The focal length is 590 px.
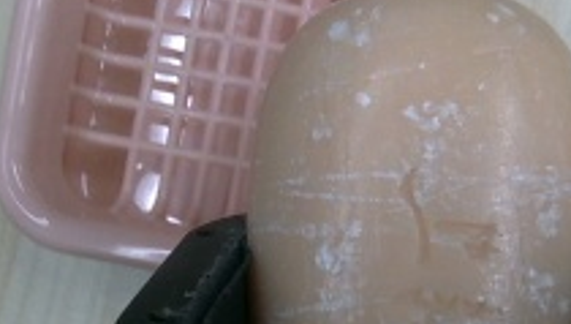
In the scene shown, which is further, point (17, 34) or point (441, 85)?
point (17, 34)

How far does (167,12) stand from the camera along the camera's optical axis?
15.9 cm

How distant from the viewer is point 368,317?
73 millimetres

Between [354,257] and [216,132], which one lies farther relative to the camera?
[216,132]

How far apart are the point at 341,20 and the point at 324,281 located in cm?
3.7

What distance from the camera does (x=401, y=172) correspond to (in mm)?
75

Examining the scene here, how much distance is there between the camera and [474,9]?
8.3 centimetres

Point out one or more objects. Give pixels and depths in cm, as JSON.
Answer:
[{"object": "soap", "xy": [430, 262], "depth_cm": 7.2}]

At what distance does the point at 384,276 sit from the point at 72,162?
0.10 metres

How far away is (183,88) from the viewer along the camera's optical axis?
0.511ft

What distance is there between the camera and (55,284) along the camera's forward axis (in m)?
0.17

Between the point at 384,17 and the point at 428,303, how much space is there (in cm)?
4.0

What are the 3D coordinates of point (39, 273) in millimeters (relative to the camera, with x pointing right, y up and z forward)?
(-66, -31, 170)

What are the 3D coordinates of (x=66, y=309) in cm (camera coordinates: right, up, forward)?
(-5.9, -4.0, 16.8)

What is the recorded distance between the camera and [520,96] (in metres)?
0.08

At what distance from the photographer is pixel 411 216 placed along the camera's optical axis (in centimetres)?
7.4

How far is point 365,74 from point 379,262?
0.03 metres
